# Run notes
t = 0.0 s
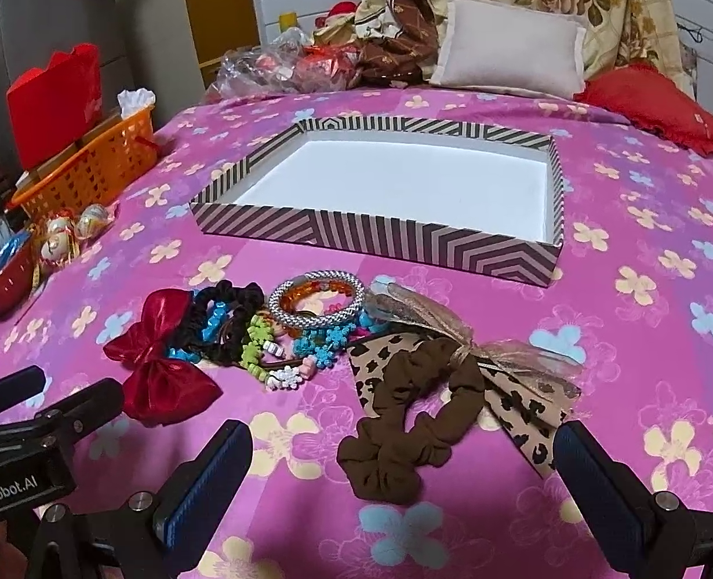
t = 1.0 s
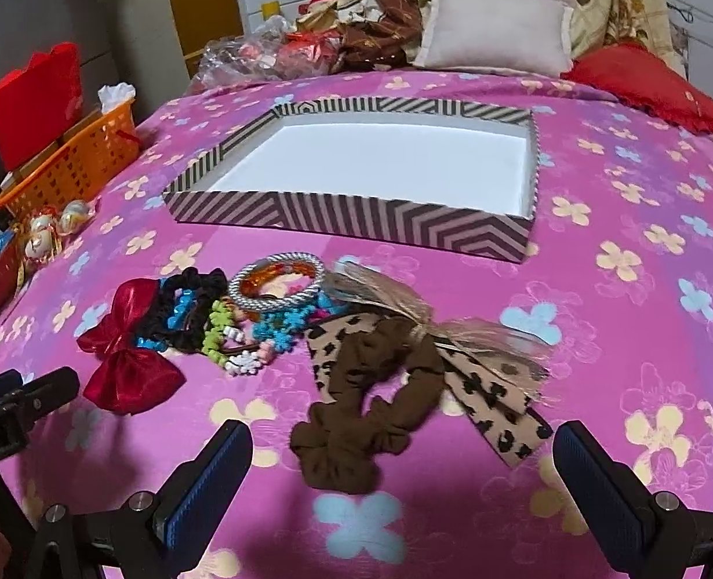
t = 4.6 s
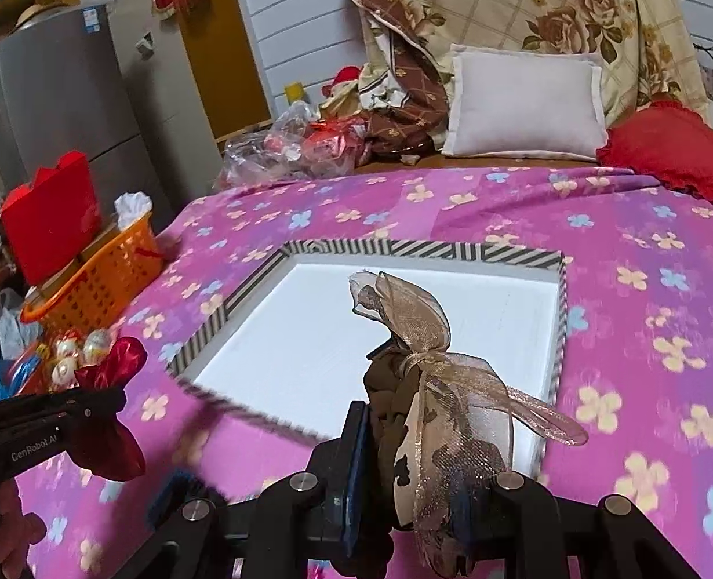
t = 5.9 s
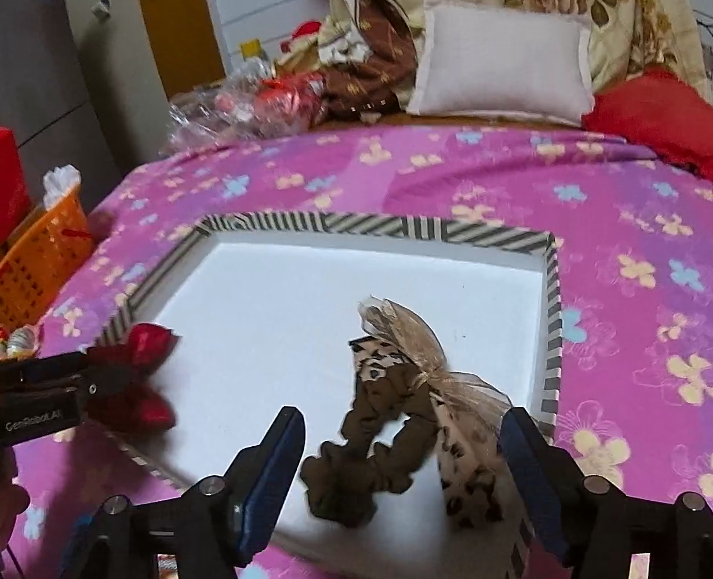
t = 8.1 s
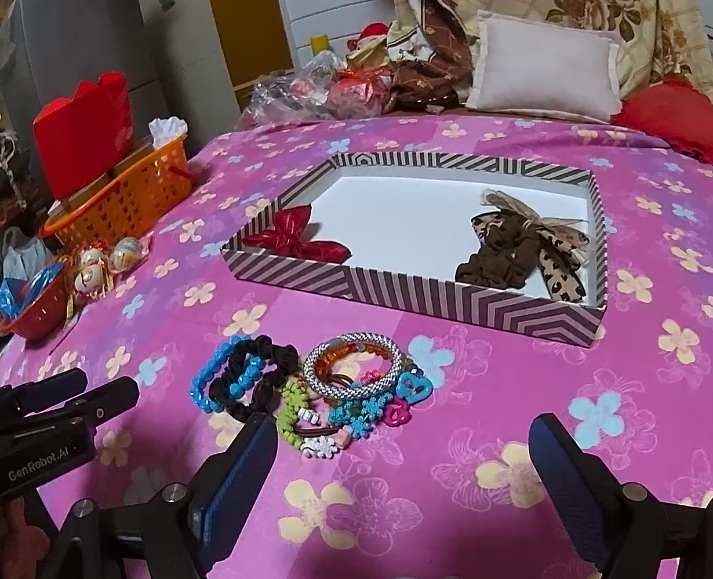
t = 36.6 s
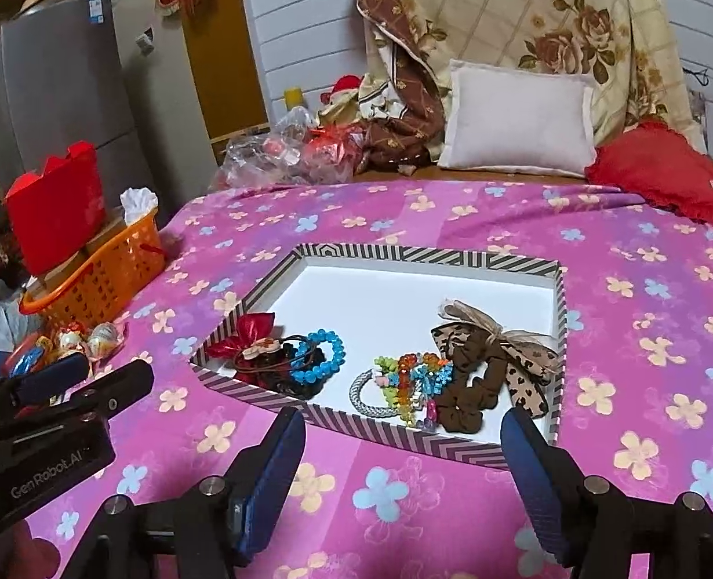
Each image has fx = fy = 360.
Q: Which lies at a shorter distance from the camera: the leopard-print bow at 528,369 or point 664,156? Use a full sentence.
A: Between the leopard-print bow at 528,369 and point 664,156, the lens is nearest to the leopard-print bow at 528,369.
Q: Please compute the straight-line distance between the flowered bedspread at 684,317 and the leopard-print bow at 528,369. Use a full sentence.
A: In the real scene, the flowered bedspread at 684,317 and the leopard-print bow at 528,369 are separated by 237 millimetres, point to point.
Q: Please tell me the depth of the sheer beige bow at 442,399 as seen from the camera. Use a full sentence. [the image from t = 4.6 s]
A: In camera coordinates, the sheer beige bow at 442,399 has a depth of 105 millimetres.
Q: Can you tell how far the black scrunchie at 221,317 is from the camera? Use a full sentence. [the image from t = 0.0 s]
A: The camera's distance to the black scrunchie at 221,317 comes out to 242 millimetres.
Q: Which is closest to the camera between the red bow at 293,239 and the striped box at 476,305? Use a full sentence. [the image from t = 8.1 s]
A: Between the red bow at 293,239 and the striped box at 476,305, the lens is nearest to the striped box.
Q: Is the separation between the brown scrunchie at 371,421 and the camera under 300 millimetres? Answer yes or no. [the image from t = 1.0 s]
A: yes
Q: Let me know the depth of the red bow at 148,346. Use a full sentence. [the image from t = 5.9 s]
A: In camera coordinates, the red bow at 148,346 has a depth of 249 millimetres.
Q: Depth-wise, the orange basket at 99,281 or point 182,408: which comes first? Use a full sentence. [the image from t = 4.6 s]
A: Between the orange basket at 99,281 and point 182,408, the one closer to the camera is point 182,408.
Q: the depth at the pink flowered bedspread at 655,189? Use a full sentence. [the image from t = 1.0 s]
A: The pink flowered bedspread at 655,189 is at a depth of 268 millimetres.
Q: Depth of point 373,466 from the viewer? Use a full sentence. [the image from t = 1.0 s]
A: From where the picture was taken, point 373,466 is about 135 millimetres away.
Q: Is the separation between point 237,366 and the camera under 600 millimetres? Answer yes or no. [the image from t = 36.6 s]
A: yes
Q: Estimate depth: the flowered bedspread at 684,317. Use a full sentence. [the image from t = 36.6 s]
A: The flowered bedspread at 684,317 appears at a camera distance of 267 millimetres.
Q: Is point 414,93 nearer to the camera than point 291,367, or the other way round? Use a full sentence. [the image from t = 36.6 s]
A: Between point 414,93 and point 291,367, the nearer to the camera turns out to be point 291,367.
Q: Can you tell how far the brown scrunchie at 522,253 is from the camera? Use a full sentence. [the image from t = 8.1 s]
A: The camera depth at the brown scrunchie at 522,253 is 248 millimetres.
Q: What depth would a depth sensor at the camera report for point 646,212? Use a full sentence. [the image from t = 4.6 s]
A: From where the picture was taken, point 646,212 is about 376 millimetres away.
